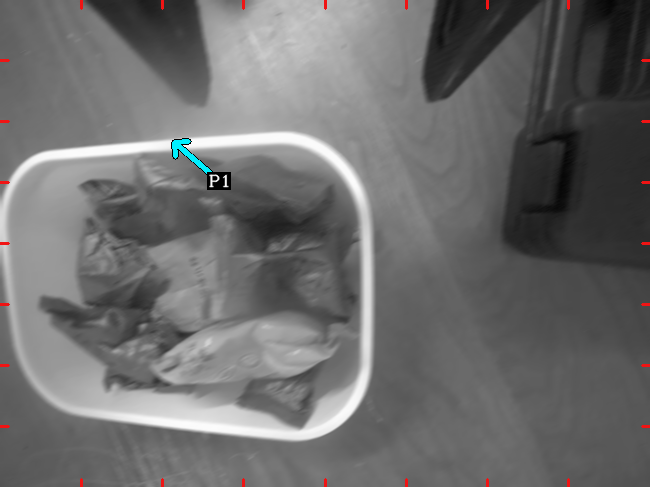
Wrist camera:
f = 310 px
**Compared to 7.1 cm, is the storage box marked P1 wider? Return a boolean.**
true

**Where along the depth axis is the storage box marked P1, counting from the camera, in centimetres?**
approximately 17.7 cm

